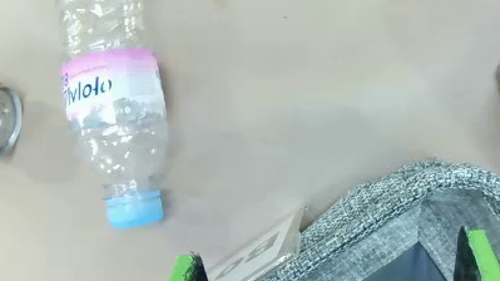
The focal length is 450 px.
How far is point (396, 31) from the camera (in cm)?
23.9
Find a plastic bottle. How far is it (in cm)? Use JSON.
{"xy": [112, 78], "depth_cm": 22.8}
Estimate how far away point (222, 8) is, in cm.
26.9
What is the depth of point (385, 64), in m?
0.24
